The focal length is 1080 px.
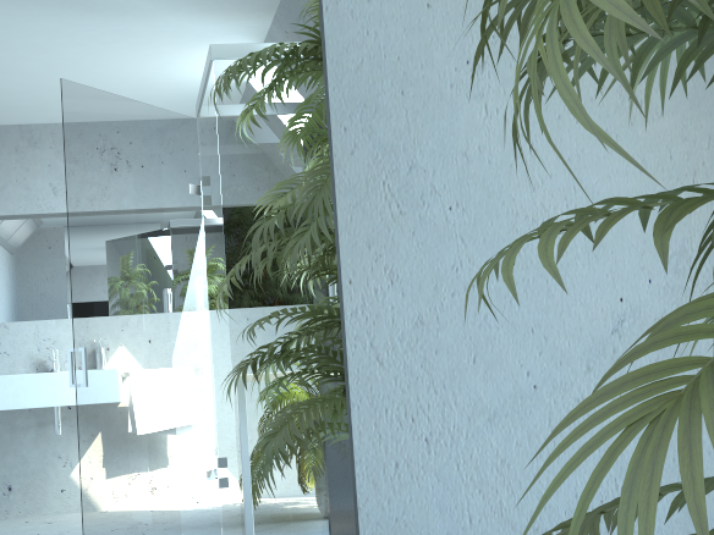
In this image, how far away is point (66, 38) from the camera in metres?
1.76

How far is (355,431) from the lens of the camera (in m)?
1.79

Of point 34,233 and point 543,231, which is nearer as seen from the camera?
point 543,231

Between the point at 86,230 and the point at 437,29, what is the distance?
27.1 inches

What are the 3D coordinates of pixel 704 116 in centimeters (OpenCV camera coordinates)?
(61, -27, 196)

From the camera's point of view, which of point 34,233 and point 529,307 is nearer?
point 34,233

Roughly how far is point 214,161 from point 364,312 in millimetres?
354

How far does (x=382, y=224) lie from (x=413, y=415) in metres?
0.32

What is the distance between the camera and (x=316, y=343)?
5.92ft

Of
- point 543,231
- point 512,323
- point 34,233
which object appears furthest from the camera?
point 512,323

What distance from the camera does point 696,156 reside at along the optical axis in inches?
76.8

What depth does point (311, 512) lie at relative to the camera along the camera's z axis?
5.84 feet

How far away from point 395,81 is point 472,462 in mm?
654

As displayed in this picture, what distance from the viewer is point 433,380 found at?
5.98ft

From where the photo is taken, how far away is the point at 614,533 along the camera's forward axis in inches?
73.3

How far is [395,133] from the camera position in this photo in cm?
184

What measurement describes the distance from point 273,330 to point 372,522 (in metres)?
0.35

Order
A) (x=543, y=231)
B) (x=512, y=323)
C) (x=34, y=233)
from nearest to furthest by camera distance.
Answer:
(x=543, y=231) → (x=34, y=233) → (x=512, y=323)

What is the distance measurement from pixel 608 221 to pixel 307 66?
112 cm

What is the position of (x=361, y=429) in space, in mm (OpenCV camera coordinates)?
(6, 266, 1791)

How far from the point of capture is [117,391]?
1.73m

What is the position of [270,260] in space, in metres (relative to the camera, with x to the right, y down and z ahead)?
(-0.14, -0.01, 1.80)
